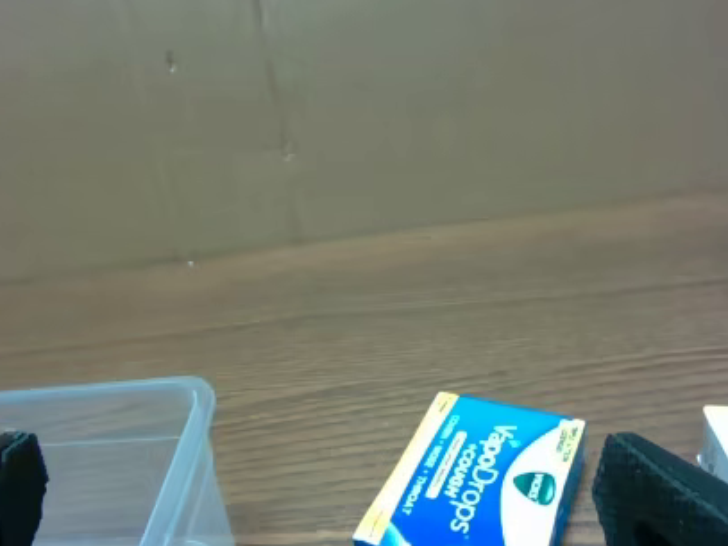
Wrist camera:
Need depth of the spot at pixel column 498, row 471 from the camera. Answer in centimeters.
29.2 cm

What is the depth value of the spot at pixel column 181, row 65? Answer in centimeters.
57.0 cm

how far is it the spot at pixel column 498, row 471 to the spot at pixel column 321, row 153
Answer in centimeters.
40.4 cm

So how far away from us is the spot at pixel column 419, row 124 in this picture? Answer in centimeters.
59.7 cm

